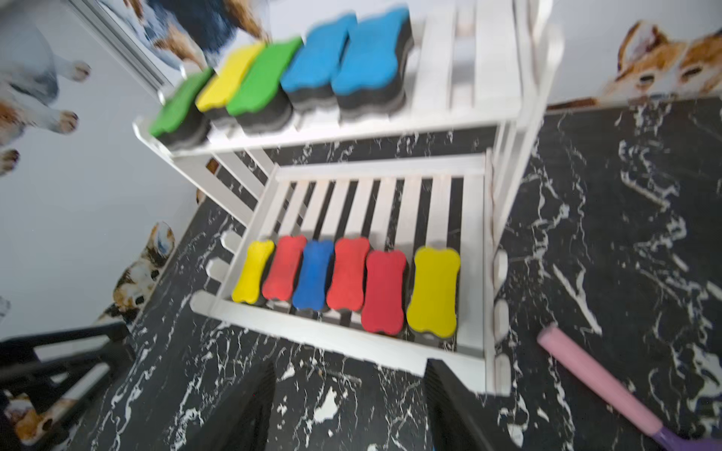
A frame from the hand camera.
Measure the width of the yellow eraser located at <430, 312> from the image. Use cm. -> I'd say 3.4 centimeters.
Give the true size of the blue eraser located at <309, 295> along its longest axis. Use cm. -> 6.7 centimeters.
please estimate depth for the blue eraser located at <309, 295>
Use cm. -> 25.1 centimeters, roughly.
